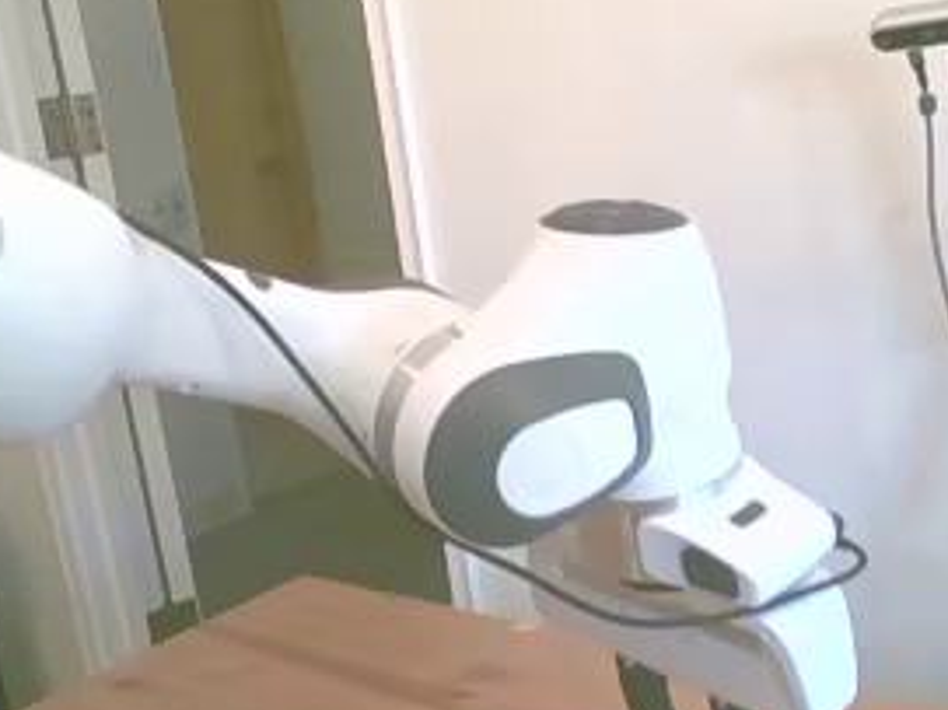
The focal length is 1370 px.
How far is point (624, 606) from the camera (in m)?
0.722
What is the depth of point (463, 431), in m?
0.565
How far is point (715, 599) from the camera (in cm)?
64.5
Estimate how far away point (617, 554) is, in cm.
66.2
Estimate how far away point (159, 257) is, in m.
0.578
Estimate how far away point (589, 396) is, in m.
0.578
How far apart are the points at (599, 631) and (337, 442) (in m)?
0.194
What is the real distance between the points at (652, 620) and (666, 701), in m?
0.073
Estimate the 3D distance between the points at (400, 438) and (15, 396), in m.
0.175
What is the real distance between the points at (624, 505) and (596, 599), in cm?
11.0
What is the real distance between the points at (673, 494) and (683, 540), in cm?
2.2
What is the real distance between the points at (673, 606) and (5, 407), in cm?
35.8
